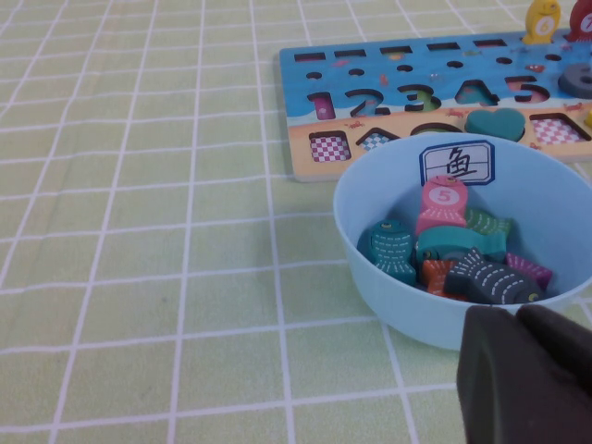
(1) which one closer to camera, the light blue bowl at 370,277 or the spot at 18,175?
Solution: light blue bowl at 370,277
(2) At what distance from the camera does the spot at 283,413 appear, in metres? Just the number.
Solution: 0.265
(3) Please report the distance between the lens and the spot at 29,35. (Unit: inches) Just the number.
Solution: 24.6
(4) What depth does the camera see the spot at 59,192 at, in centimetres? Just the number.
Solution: 40.7
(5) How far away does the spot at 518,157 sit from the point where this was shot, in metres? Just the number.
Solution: 0.321
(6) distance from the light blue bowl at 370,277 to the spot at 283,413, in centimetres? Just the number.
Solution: 7.5
